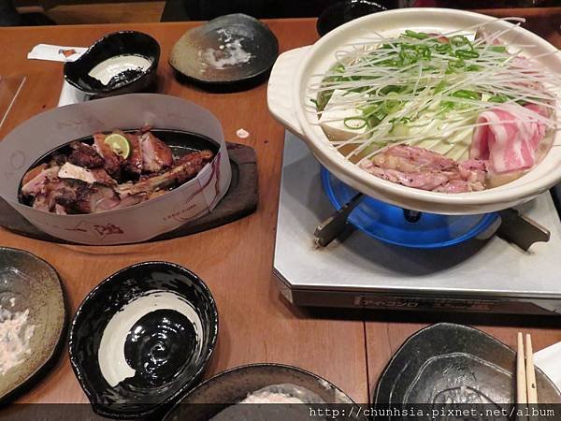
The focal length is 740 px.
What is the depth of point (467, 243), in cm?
70.6
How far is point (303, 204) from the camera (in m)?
0.74
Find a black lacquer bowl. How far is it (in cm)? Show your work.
Location: (112, 51)
Edges: (65, 79), (159, 50)
Size in the image = sqrt((159 - 65)^2 + (79 - 50)^2) = 98 px
Physical size ≈ 12.9 cm
Depth = focal length * physical size / size in the image = 740 * 12.9 / 98 = 97.4 cm
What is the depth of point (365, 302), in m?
0.70
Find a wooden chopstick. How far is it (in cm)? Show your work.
Location: (525, 372)
Edges: (521, 332), (526, 403)
Size in the image = sqrt((526 - 521)^2 + (403 - 332)^2) = 71 px
Physical size ≈ 6.4 cm
Depth = focal length * physical size / size in the image = 740 * 6.4 / 71 = 66.7 cm
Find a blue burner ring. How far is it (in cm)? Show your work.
Location: (396, 222)
Edges: (329, 199), (482, 231)
Size in the image = sqrt((482 - 329)^2 + (231 - 199)^2) = 156 px
Physical size ≈ 15.3 cm
Depth = focal length * physical size / size in the image = 740 * 15.3 / 156 = 72.6 cm
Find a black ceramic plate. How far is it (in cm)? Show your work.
Location: (225, 50)
Edges: (169, 60), (278, 43)
Size in the image = sqrt((278 - 169)^2 + (60 - 43)^2) = 110 px
Physical size ≈ 14.9 cm
Depth = focal length * physical size / size in the image = 740 * 14.9 / 110 = 100.2 cm
